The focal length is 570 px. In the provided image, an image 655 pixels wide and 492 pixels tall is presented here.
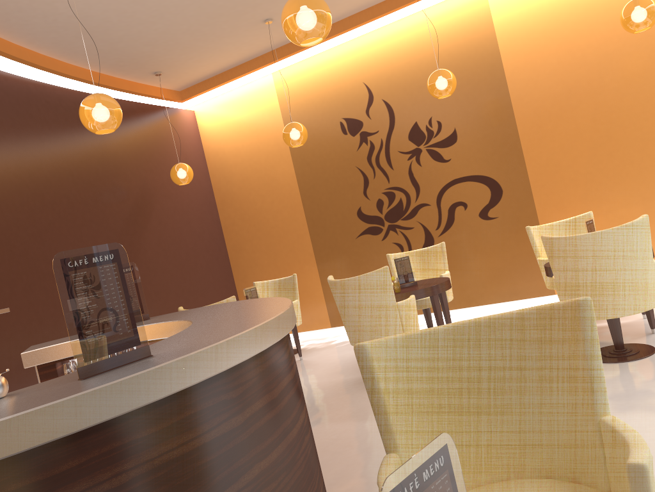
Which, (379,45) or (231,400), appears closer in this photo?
(231,400)

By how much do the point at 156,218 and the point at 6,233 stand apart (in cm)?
244

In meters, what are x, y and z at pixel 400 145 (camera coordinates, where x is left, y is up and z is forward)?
(-0.95, 1.31, 7.42)

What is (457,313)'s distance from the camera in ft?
24.4

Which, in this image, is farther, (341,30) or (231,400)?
(341,30)

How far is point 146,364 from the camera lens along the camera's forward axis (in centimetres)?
180

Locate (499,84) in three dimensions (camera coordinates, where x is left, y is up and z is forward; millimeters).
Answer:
(-2055, 1918, 6763)

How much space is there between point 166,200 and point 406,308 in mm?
4314

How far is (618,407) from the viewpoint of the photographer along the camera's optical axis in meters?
3.36

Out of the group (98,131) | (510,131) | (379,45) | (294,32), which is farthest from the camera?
(379,45)

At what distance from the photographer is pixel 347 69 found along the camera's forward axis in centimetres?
764

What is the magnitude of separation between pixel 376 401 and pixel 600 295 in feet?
9.49

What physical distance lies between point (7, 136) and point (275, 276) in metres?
4.07

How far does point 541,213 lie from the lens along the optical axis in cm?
672

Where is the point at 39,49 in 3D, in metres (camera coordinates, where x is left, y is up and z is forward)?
(3.04, 2.07, 5.99)

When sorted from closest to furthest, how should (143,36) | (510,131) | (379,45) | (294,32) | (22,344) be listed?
(294,32) < (22,344) < (143,36) < (510,131) < (379,45)

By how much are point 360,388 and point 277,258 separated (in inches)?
148

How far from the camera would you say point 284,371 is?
8.01 feet

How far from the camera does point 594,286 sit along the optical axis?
159 inches

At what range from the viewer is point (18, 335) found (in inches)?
206

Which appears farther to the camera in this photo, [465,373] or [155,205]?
[155,205]

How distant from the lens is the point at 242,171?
8.62m

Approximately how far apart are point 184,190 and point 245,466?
676cm
